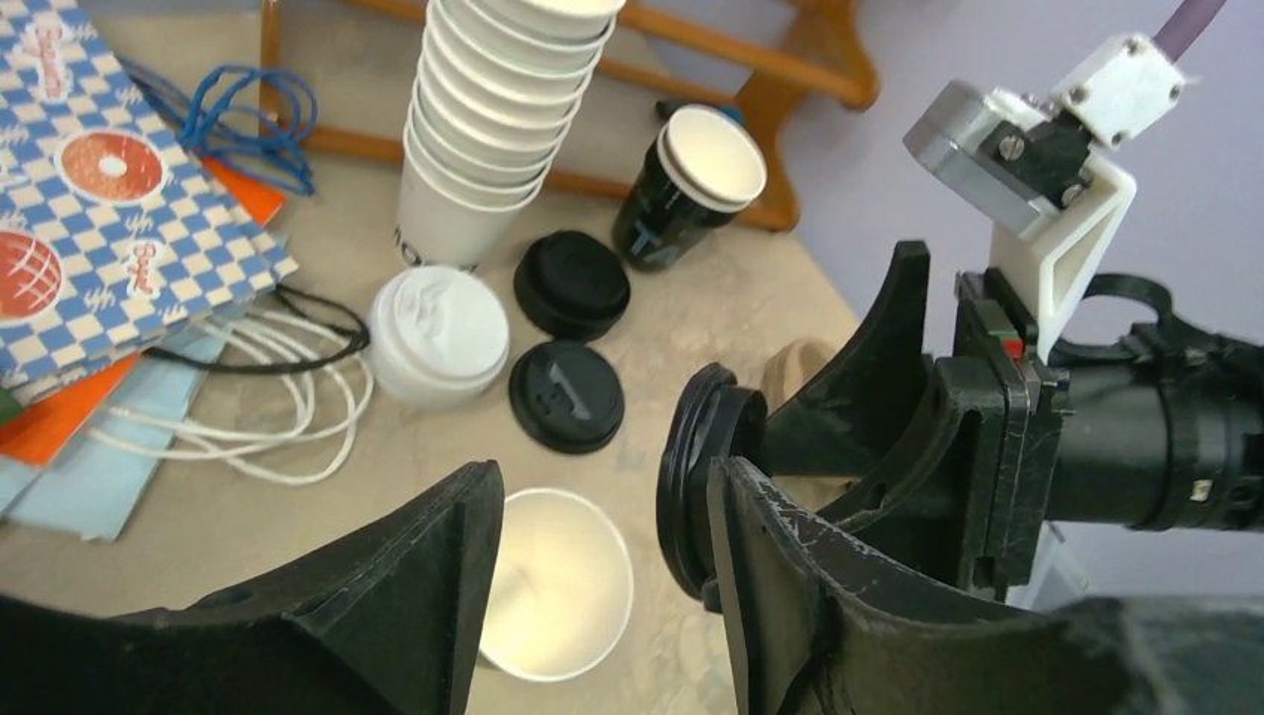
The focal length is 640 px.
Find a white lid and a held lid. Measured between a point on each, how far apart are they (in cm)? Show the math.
White lid: at (435, 335), depth ≈ 40.3 cm
Held lid: at (690, 483), depth ≈ 21.7 cm
Gap across the image ≈ 15.7 cm
Depth gap = 40.3 - 21.7 = 18.6 cm
Total distance = √(gap across the image² + depth gap²) = √(15.7² + 18.6²) = 24.3 cm
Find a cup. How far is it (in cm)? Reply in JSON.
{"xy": [556, 604], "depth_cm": 38.4}
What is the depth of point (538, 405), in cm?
44.4
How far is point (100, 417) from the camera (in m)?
0.33
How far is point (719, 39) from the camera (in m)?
0.50
